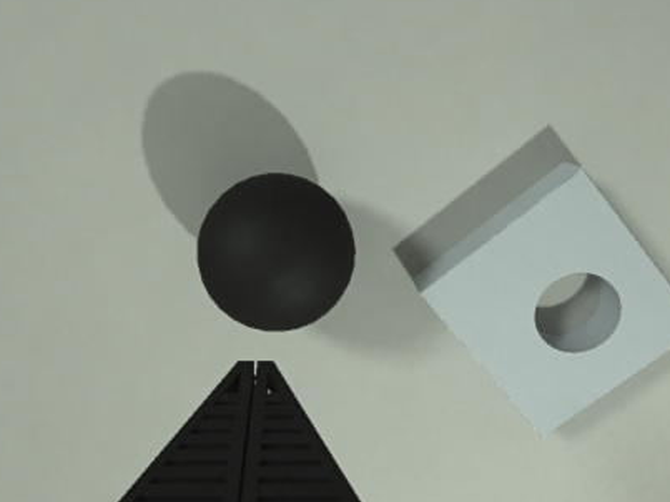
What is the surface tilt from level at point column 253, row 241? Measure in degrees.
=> 25°
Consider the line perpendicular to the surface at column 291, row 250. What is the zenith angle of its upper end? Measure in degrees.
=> 22°
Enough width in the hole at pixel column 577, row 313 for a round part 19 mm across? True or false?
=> True
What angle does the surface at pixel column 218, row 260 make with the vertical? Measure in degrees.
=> 49°
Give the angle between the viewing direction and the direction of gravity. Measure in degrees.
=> 16°
